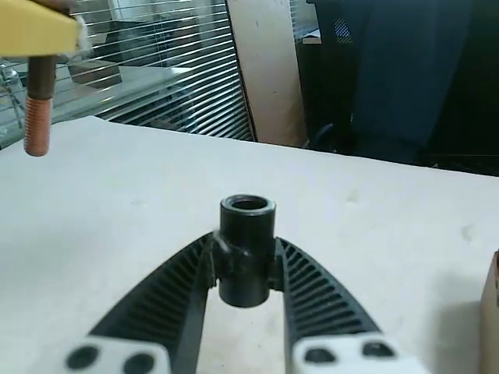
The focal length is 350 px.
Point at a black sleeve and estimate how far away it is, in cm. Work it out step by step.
Location: (247, 245)
Edges: (244, 194), (244, 307)
Size in pixels = 307 - 194 = 113 px
True size ≈ 4.2 cm
Distance = focal length × true size / size in pixels = 350 × 4.2 / 113 = 13.0 cm
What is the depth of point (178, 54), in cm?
96.2
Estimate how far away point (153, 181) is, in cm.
44.9
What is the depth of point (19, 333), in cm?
26.0
